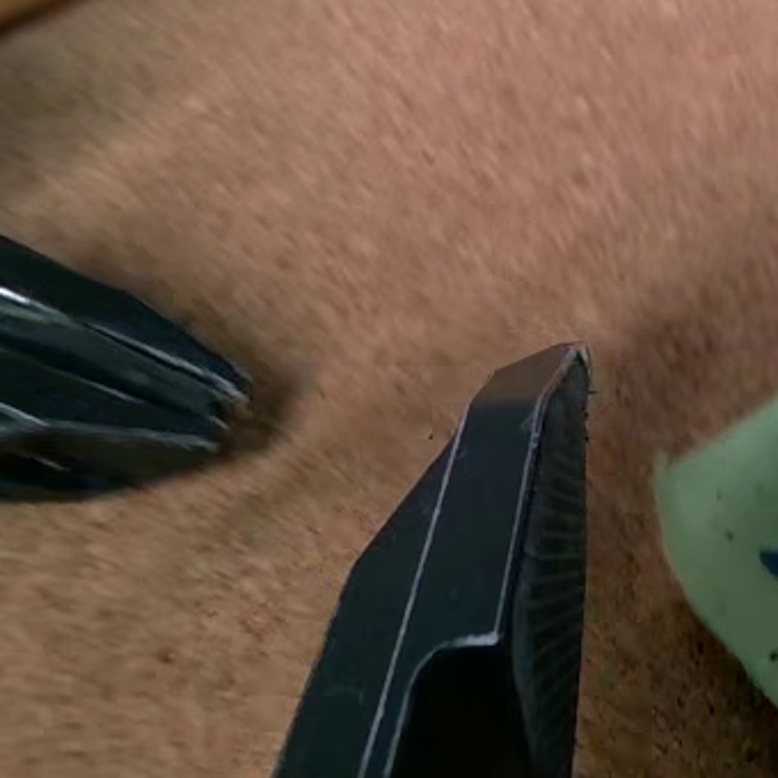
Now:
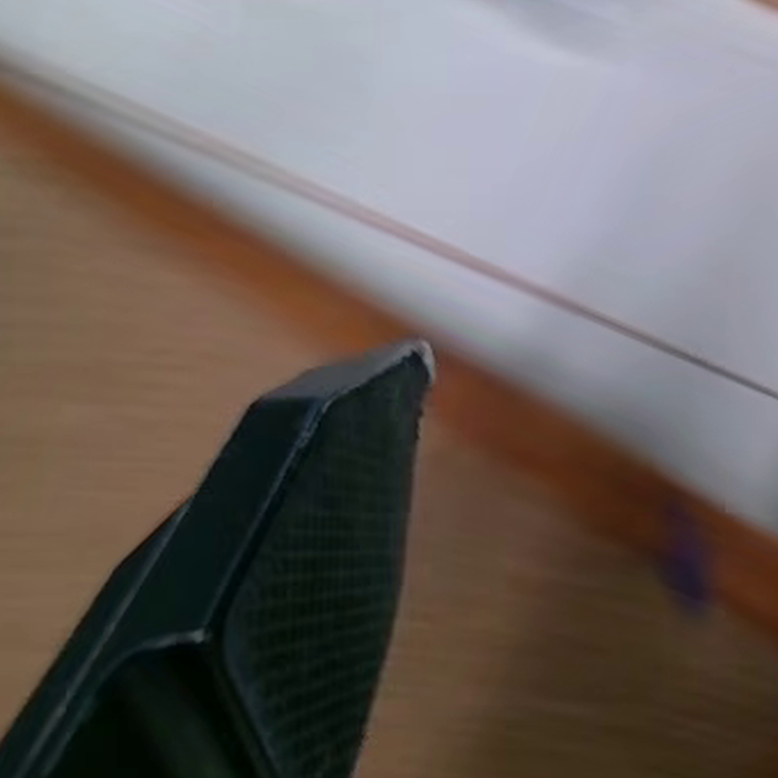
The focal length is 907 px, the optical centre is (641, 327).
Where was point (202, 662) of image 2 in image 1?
on the gripper
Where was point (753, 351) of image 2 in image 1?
out of view
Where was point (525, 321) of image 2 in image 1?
out of view
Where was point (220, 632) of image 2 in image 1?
on the gripper
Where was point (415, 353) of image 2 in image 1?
on the gripper
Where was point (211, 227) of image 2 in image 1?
out of view
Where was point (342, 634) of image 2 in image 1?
on the gripper
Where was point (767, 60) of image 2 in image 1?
out of view
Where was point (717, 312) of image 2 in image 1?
out of view
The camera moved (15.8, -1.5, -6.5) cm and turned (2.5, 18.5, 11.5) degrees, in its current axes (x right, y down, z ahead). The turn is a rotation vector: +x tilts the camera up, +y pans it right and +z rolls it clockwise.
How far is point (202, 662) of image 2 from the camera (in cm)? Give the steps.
In image 1: it moves with the camera, so can't triangulate
Depth ≈ 5.6 cm
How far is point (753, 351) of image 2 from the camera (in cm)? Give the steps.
In image 1: out of view, so can't triangulate
Depth ≈ 23.6 cm
